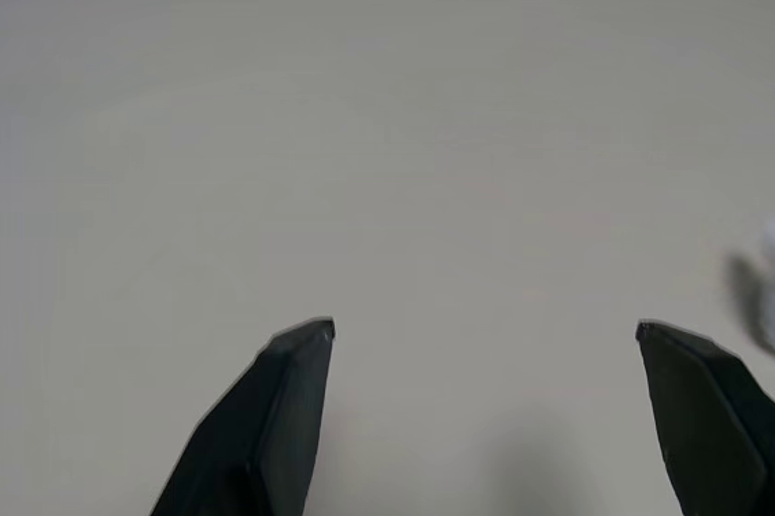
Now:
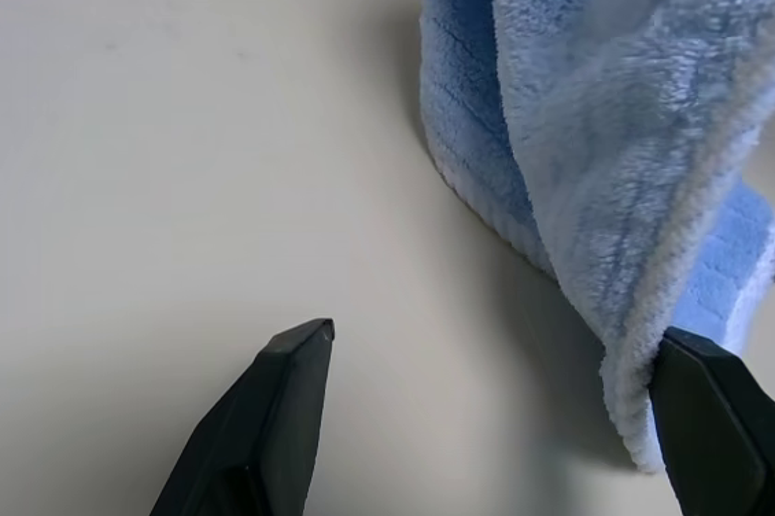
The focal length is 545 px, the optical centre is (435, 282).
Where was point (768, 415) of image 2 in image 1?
on the gripper
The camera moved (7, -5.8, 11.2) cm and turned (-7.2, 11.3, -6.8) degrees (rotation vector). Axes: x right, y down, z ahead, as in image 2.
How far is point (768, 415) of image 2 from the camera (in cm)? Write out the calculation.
In image 1: it moves with the camera, so can't triangulate
Depth by eye ≈ 8.2 cm
